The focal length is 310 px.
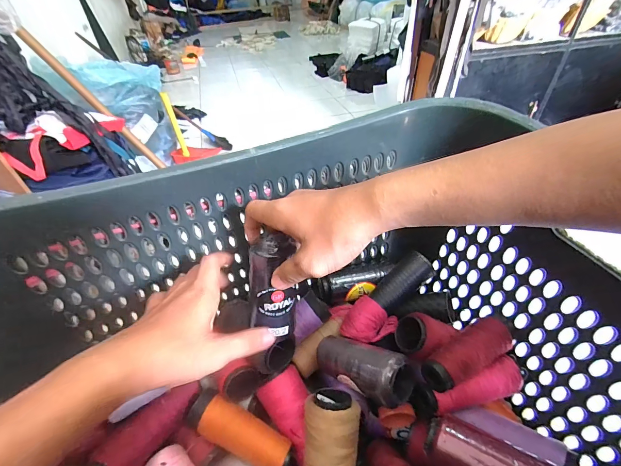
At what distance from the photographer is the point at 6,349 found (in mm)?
281

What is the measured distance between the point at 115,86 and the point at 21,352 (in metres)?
1.587

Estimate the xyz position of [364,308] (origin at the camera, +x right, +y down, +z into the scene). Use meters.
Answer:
(0.066, 0.092, 0.373)

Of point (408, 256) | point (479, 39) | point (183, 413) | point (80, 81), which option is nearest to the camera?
point (183, 413)

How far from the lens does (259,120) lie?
7.997ft

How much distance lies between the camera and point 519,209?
0.581 ft

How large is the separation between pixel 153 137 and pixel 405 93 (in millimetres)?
1364

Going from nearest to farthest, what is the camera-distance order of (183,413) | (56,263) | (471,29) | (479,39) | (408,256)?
(56,263) → (183,413) → (408,256) → (471,29) → (479,39)

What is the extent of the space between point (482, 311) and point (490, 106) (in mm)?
232

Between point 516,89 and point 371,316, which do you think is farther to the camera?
point 516,89

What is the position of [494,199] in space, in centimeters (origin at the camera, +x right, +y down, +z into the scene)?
(10.6, -1.9, 17.8)

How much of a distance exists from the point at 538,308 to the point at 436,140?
0.202m

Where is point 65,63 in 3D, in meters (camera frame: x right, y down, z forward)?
(-1.040, -0.721, 1.307)

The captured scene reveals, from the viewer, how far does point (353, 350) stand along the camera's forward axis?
0.339 m

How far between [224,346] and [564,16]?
164.0 centimetres

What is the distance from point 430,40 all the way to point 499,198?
139.5 cm

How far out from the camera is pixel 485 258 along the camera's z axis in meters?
0.352

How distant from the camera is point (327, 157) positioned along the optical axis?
1.090ft

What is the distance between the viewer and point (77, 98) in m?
1.444

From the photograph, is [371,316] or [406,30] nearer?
[371,316]

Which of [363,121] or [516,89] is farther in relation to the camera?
[516,89]

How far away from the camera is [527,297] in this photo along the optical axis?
0.318 m

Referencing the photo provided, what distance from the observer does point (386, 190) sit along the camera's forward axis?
0.204 meters
